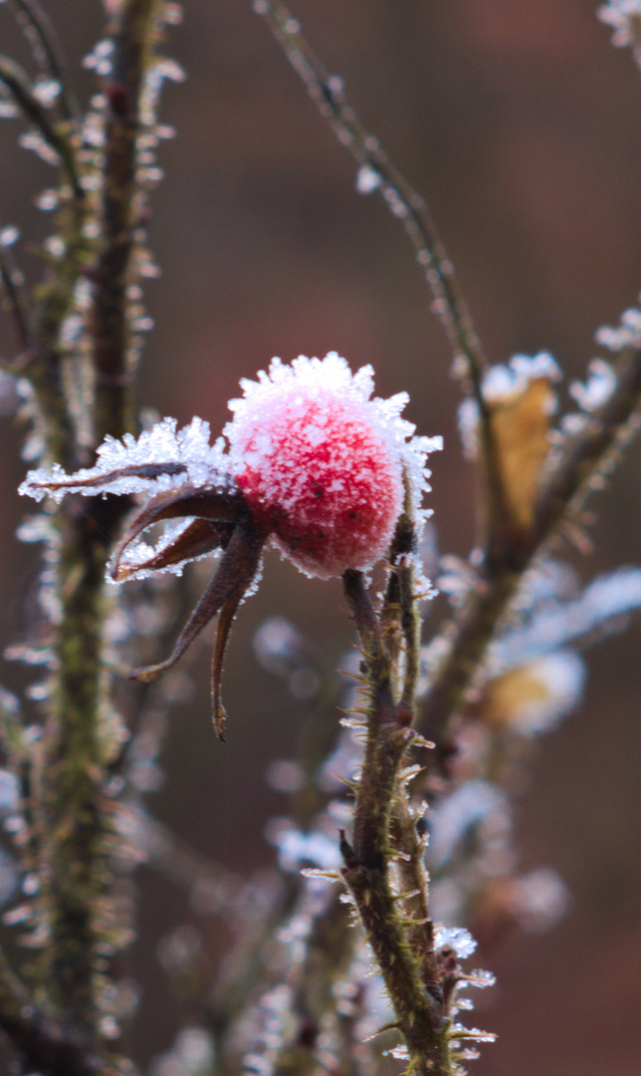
- Ignore everything else; how wide is the curled sepal at 213,605 (centimeters)? Tell me briefly.
- About 0.3 cm.
